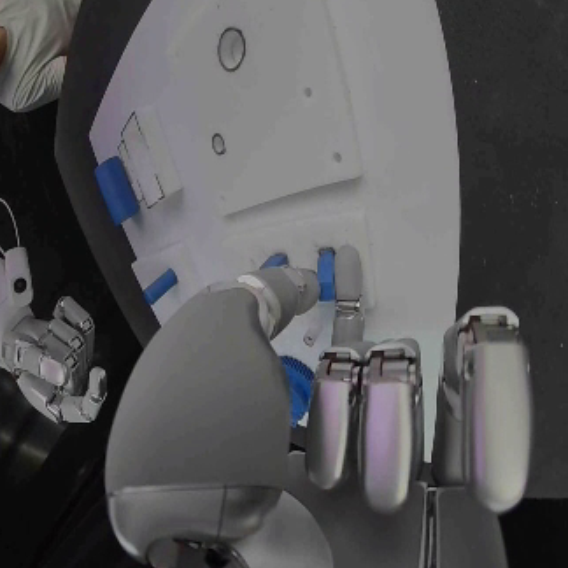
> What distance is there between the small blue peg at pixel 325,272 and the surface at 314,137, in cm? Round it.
6
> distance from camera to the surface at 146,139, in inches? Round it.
7
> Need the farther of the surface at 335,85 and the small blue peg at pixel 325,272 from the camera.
small blue peg at pixel 325,272
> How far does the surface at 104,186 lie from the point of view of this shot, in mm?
217
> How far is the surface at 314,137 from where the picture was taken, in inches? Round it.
4
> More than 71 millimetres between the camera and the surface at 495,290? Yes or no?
yes
